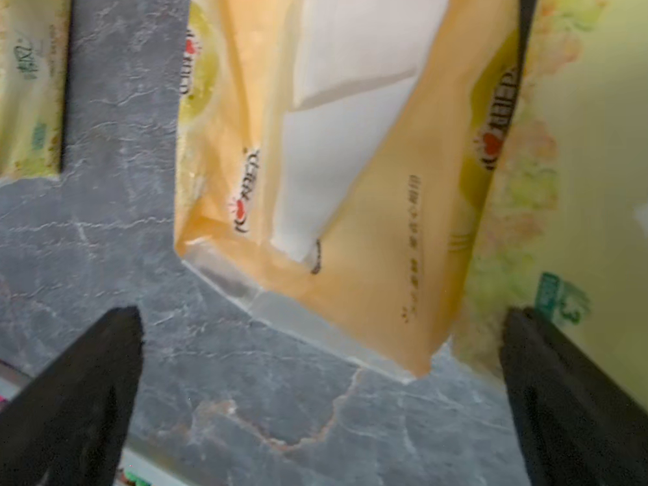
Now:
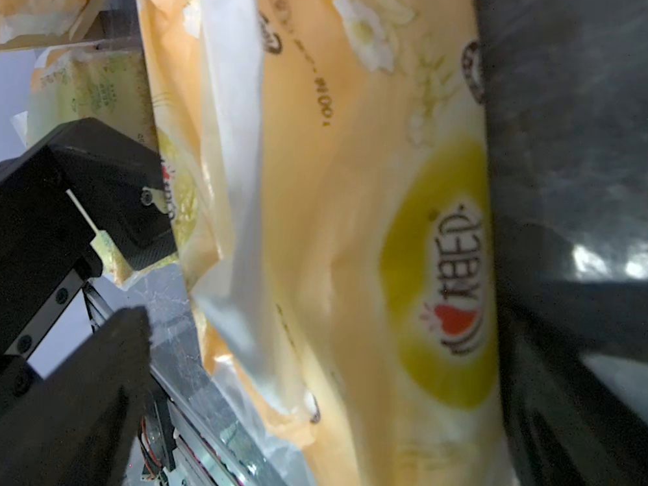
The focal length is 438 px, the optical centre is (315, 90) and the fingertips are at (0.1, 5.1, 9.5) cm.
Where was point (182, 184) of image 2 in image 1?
[205, 60]
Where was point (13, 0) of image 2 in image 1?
out of view
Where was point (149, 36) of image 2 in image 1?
out of view
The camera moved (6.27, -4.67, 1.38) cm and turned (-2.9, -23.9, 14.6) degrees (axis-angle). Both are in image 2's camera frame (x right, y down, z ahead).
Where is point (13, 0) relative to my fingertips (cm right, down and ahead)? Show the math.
Same point in image 1: out of view, so can't triangulate
Depth by eye ≈ 22.9 cm
Right of the camera ≈ -15.8 cm
Down from the camera ≈ -4.4 cm
From the fingertips = (right, down, depth) - fingertips = (-15.8, -4.4, 22.9) - (0.1, 5.1, 9.5) = (-15.9, -9.5, 13.4) cm
Is that point where the fingertips would close? no
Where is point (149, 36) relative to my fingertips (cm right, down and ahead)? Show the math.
Same point in image 1: out of view, so can't triangulate
Depth by eye ≈ 12.4 cm
Right of the camera = (x - centre x) · depth / focal length = (149 - 315) · 12.4 / 438 = -4.7 cm
Down from the camera = (y - centre y) · depth / focal length = (36 - 90) · 12.4 / 438 = -1.5 cm
From the fingertips = (right, down, depth) - fingertips = (-4.7, -1.5, 12.4) - (0.1, 5.1, 9.5) = (-4.8, -6.6, 2.9) cm
Is that point where the fingertips would close? no
